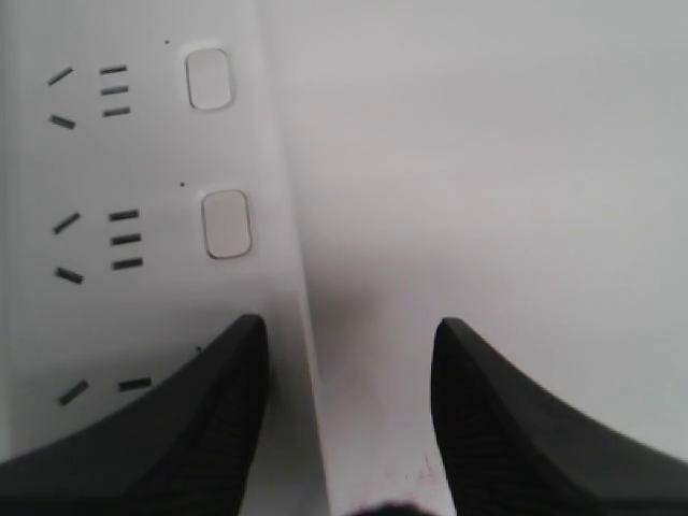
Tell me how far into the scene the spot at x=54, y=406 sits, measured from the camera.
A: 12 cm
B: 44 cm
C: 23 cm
A
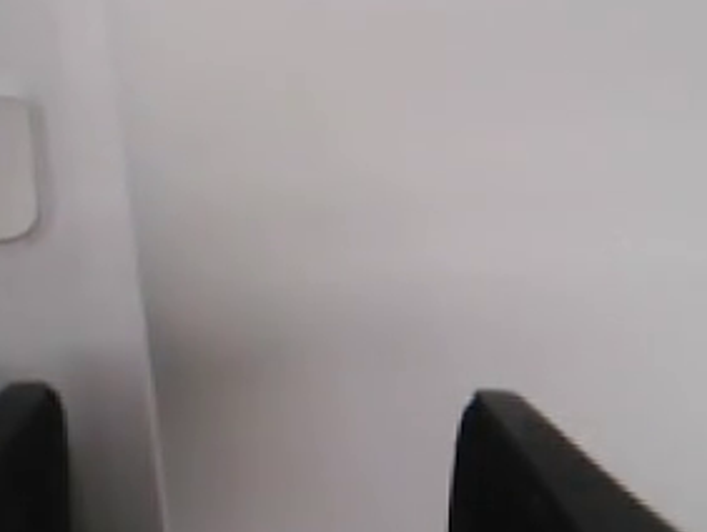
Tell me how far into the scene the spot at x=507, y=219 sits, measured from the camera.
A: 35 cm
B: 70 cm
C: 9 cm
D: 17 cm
D
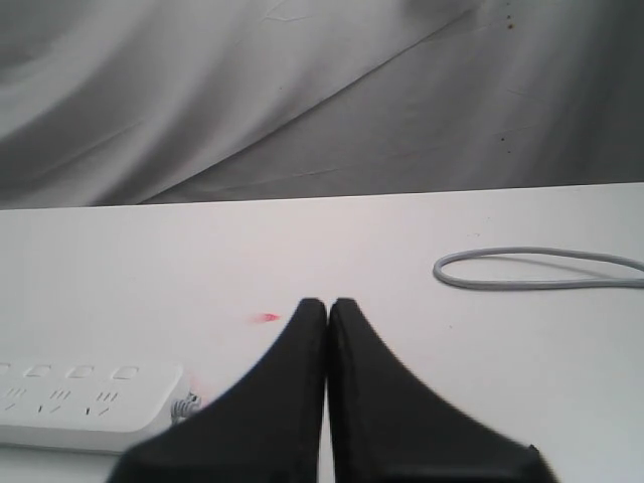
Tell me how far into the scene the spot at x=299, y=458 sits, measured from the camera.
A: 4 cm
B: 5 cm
B
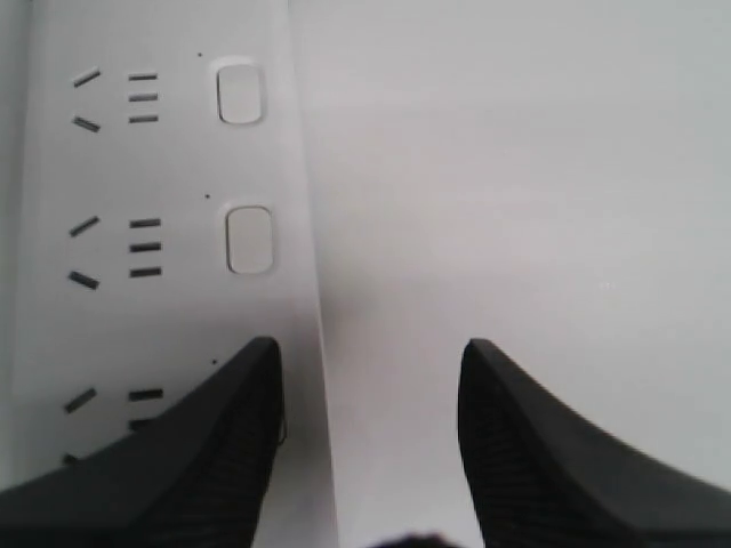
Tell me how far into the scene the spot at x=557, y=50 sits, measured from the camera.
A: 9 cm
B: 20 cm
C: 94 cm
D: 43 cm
B
